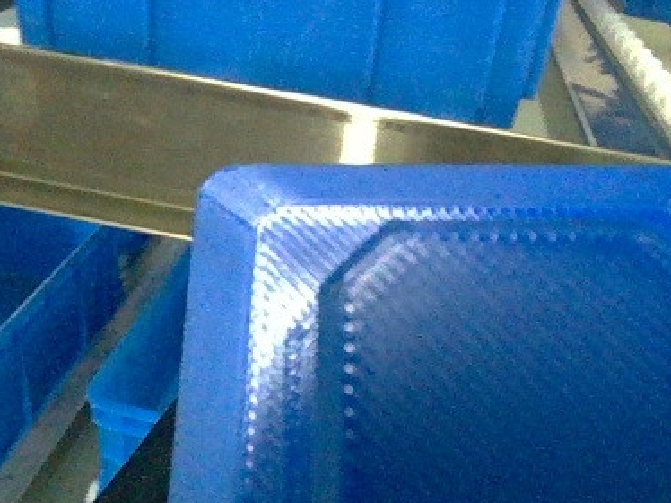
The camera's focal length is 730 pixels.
Estimate the camera's range to the surface at (497, 114).
(A) 68.0 centimeters
(B) 39.8 centimeters
B
Between the surface at (189, 45) and the surface at (377, 279), which is at greater depth?
(A) the surface at (377, 279)
(B) the surface at (189, 45)
B
the surface at (234, 24) or the surface at (610, 13) nearer to camera
(A) the surface at (610, 13)
(B) the surface at (234, 24)
B
